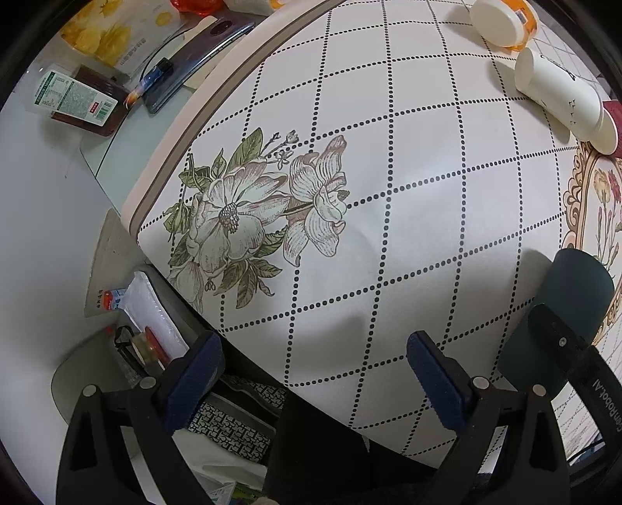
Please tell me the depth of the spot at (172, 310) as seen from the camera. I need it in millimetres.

Around 521 mm.

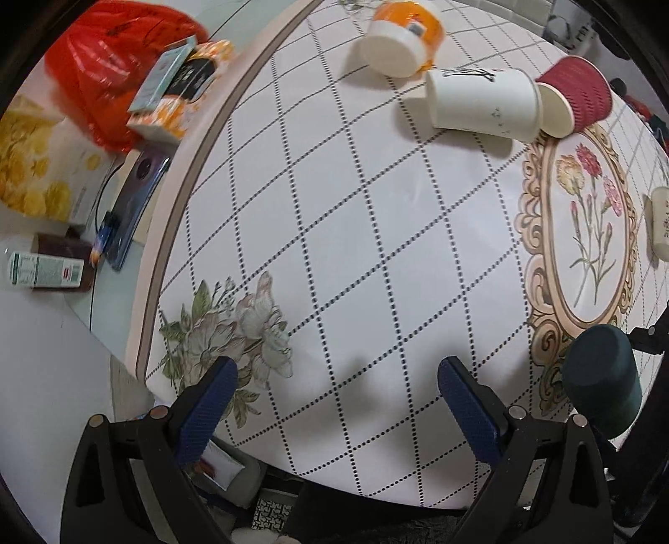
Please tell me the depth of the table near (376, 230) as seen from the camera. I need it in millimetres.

Around 191 mm.

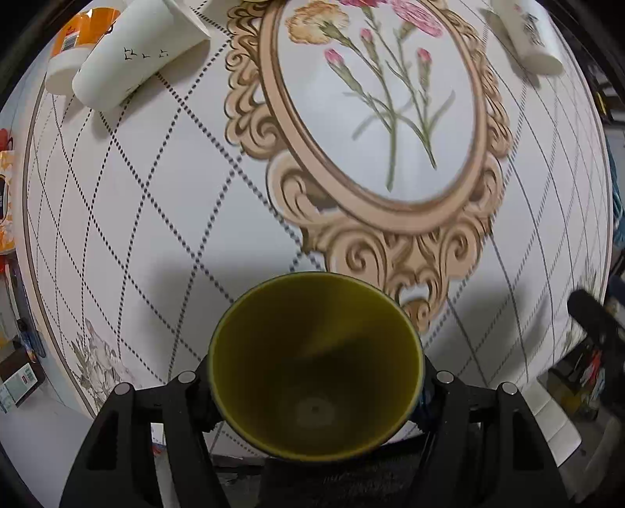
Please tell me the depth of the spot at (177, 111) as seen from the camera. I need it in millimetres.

Around 114 mm.

